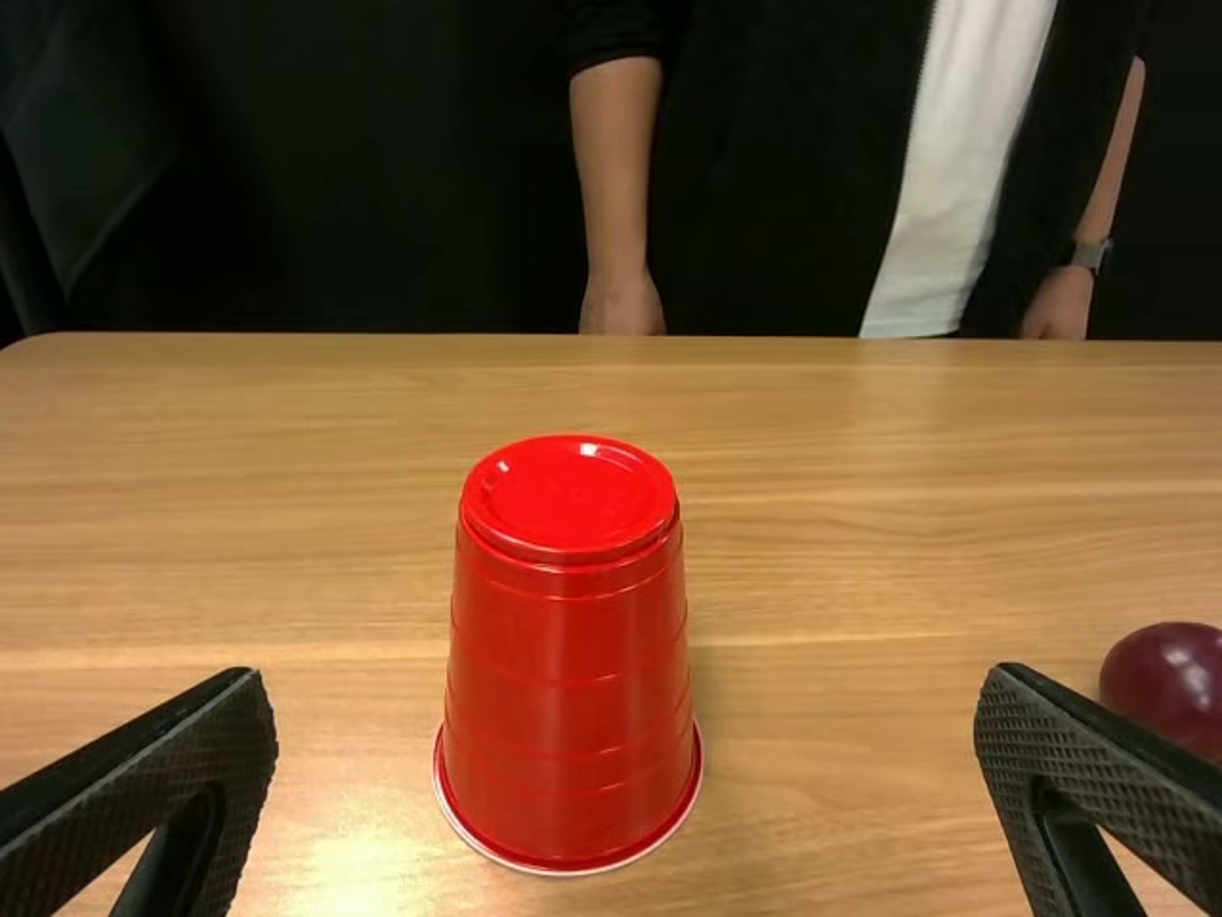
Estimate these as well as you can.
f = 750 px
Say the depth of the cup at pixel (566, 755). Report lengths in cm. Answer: 21.4 cm, roughly.
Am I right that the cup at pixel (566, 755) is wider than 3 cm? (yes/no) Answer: Yes.
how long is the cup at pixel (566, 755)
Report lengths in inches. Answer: Approximately 5.3 in.
